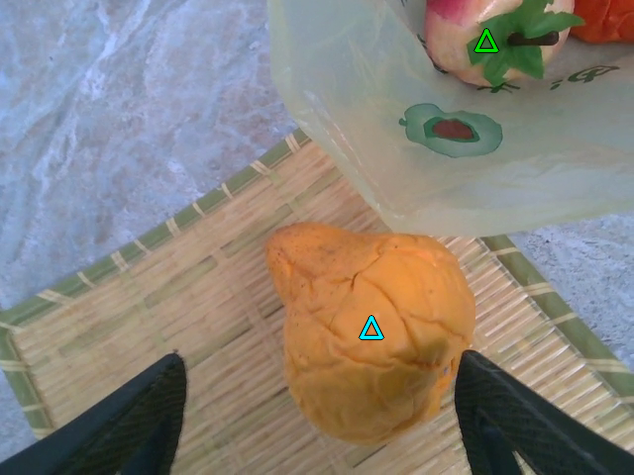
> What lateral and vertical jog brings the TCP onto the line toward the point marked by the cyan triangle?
13 millimeters right, 7 millimeters up
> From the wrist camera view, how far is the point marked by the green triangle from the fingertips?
147 millimeters
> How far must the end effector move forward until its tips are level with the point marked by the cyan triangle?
9 millimeters
